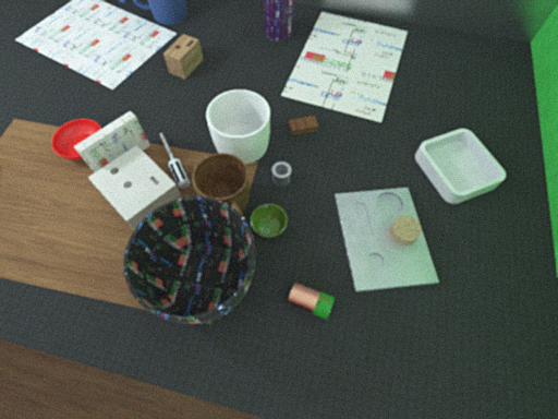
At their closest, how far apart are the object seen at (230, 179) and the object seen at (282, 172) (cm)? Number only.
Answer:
5
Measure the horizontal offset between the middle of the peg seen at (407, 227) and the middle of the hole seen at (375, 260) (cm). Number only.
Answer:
7
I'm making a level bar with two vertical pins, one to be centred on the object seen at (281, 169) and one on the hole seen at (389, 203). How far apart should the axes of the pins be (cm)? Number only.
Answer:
19
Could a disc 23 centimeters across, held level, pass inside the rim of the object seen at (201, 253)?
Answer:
no
